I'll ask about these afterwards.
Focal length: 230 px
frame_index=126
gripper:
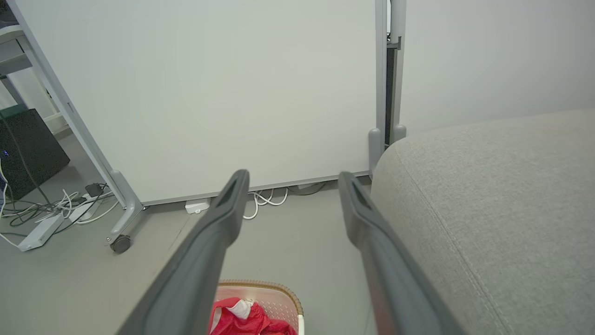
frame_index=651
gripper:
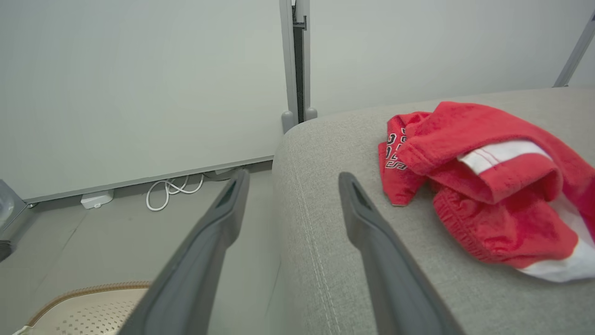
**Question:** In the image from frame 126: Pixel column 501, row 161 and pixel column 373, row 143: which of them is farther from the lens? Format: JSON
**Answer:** {"value": "pixel column 373, row 143"}

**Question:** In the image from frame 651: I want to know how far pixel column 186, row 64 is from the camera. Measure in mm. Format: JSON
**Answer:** {"value_mm": 586}

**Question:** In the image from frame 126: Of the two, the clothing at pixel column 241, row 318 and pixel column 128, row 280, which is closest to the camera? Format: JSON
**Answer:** {"value": "clothing at pixel column 241, row 318"}

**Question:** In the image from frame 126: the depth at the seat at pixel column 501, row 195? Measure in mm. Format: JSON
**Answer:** {"value_mm": 255}

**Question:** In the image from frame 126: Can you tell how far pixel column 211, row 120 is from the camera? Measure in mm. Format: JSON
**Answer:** {"value_mm": 723}

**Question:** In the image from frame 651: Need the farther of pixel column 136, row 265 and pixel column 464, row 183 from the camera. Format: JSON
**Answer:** {"value": "pixel column 136, row 265"}

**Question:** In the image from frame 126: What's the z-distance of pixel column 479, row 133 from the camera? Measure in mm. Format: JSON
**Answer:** {"value_mm": 380}

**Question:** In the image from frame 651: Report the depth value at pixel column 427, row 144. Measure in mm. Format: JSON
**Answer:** {"value_mm": 201}

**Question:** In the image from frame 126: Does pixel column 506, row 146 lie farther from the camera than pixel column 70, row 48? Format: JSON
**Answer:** {"value": false}

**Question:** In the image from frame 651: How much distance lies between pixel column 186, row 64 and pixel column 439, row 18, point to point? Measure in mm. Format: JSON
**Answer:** {"value_mm": 731}

